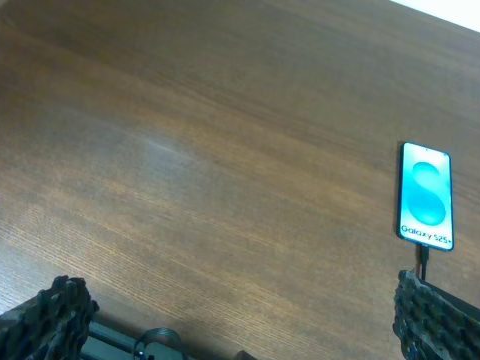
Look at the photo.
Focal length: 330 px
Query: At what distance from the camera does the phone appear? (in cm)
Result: It's about 44.7 cm away.
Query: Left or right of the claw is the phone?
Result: Going by the photo, right.
